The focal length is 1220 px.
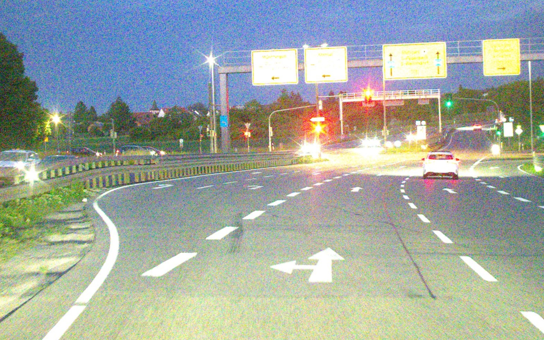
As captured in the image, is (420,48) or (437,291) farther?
(420,48)

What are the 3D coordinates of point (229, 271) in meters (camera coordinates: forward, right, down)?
(15.20, -0.52, 1.25)

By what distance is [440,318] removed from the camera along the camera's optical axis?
1106 cm

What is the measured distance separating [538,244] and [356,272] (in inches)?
217

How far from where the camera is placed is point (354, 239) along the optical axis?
2019cm

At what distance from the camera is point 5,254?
1694 cm

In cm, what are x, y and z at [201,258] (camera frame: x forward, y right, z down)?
(1690, -97, 121)

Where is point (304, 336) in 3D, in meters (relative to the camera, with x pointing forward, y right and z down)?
(9.85, 0.26, 1.33)

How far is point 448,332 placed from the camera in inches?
402

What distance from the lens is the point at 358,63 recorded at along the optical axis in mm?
78975

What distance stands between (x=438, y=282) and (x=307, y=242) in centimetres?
607

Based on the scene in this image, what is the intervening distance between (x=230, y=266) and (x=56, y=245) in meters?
4.79

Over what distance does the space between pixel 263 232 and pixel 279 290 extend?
8906 millimetres

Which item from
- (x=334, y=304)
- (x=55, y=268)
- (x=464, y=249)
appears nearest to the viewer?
(x=334, y=304)

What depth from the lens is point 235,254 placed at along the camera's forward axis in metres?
17.5

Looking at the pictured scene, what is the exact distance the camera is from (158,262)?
1621cm

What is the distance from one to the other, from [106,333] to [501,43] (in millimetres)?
70001

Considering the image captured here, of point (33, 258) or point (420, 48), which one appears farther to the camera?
point (420, 48)

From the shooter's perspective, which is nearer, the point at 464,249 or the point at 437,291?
the point at 437,291

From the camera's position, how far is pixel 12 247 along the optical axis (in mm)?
17928

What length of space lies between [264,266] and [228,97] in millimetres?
64422

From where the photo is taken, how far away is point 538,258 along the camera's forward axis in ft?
56.2

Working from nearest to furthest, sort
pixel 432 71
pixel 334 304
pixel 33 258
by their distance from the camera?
pixel 334 304, pixel 33 258, pixel 432 71
